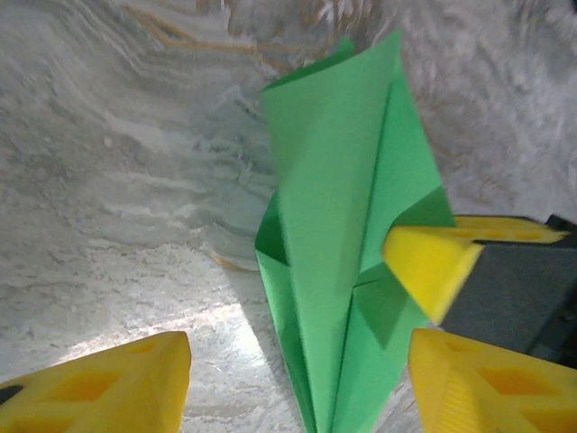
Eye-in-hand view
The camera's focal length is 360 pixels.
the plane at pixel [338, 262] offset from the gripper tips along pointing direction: 5.1 centimeters
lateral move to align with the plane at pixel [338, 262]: 1.6 centimeters to the right
